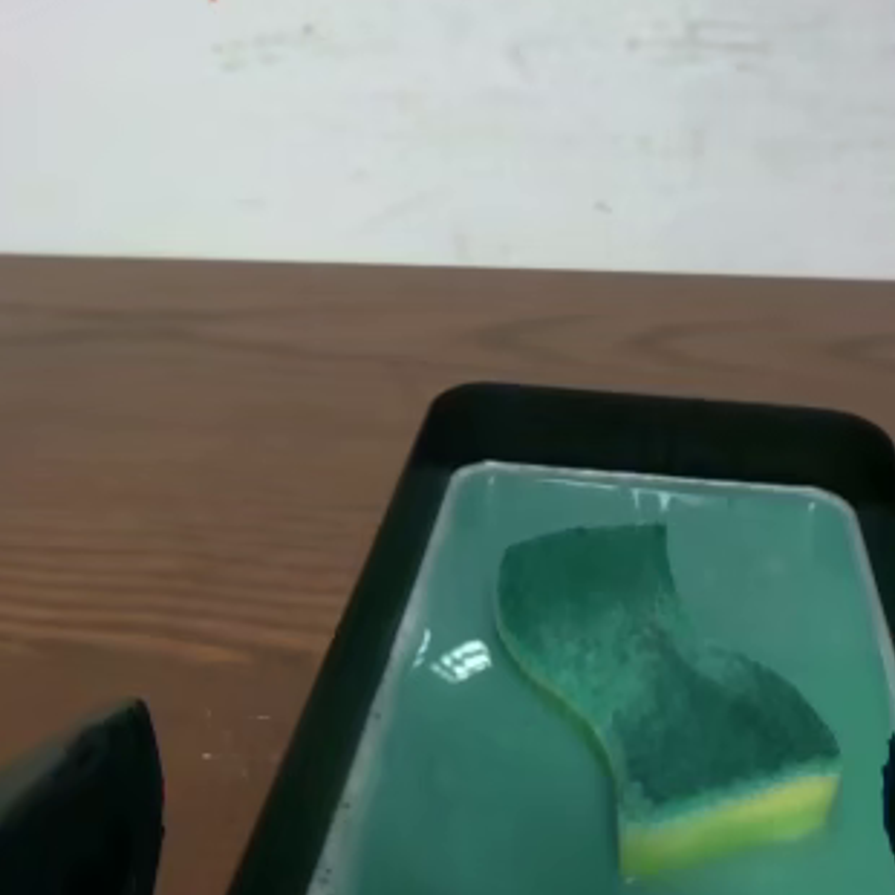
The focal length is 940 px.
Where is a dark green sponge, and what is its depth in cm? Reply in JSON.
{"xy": [723, 752], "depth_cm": 25.2}
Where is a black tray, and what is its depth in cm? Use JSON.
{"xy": [492, 422], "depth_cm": 40.5}
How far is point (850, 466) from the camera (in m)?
0.387
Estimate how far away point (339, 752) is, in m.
0.279
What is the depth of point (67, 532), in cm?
37.9
